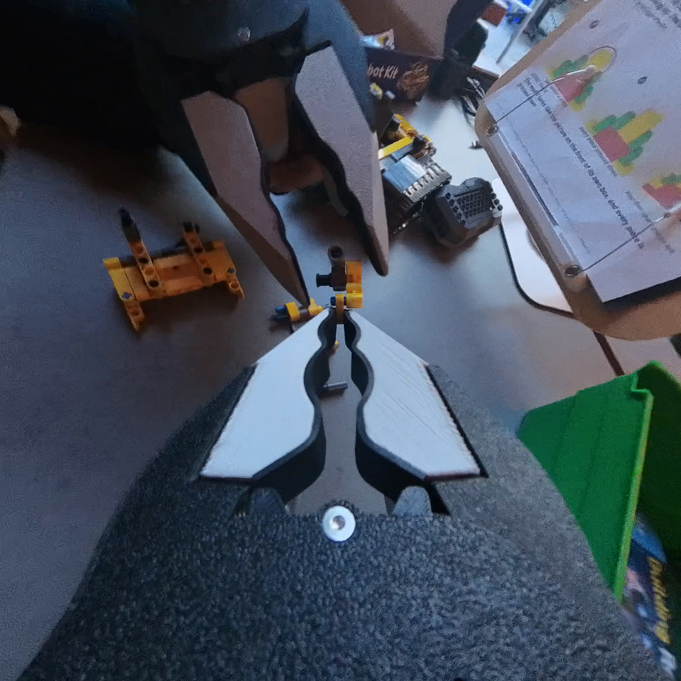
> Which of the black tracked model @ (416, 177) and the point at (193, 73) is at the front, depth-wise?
point at (193, 73)
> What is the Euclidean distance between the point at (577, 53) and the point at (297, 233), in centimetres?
34.5
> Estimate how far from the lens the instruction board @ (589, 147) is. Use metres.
0.278
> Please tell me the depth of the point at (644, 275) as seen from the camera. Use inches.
9.6
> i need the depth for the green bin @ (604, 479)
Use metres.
0.157
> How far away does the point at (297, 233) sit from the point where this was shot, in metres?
0.267
